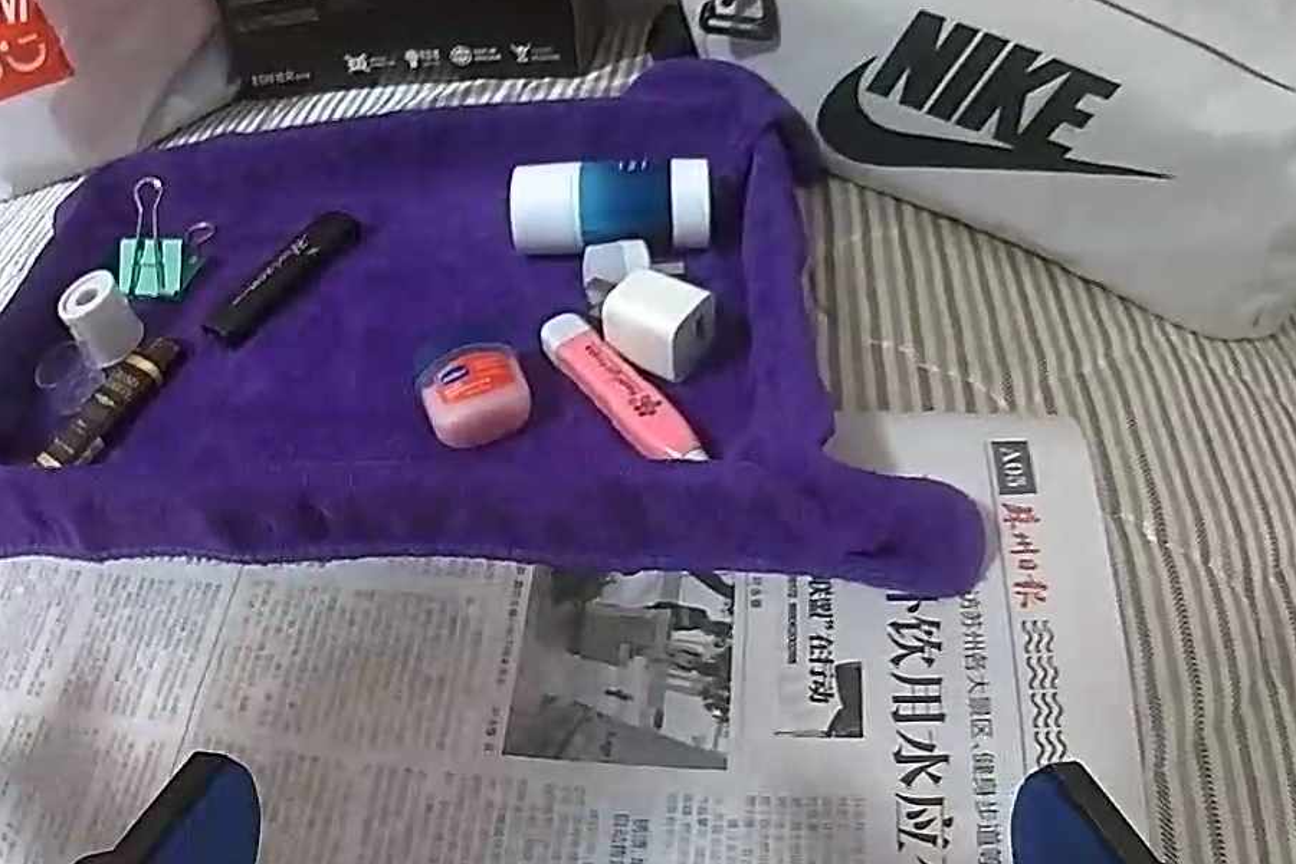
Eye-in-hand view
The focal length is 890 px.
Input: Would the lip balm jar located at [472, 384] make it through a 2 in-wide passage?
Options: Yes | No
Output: Yes
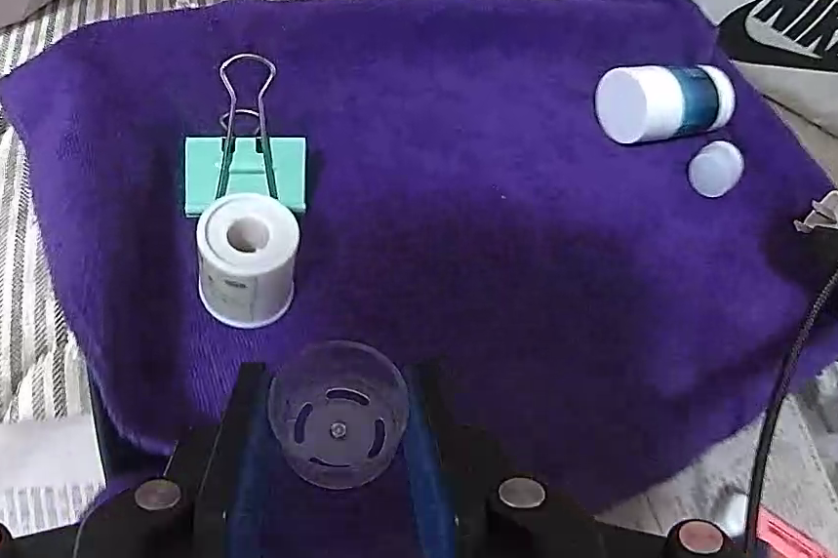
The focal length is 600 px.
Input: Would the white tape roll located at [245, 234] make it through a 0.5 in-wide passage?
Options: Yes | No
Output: No
